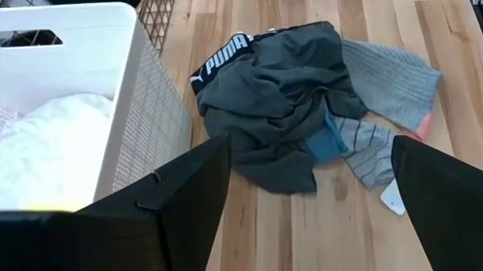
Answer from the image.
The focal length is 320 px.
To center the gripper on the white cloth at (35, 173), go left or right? Left
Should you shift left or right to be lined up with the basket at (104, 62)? Left
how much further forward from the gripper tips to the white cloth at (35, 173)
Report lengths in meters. 0.204 m
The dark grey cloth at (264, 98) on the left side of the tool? Yep
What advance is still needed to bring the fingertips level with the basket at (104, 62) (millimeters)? 255 mm
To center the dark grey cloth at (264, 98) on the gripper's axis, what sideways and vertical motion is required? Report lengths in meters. 0.036 m to the left; 0.074 m down
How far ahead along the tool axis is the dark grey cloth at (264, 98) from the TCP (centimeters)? 26.3 cm
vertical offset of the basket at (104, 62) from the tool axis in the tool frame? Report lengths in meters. 0.027 m down
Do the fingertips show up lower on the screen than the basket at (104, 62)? Yep
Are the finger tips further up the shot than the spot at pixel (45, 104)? Nope
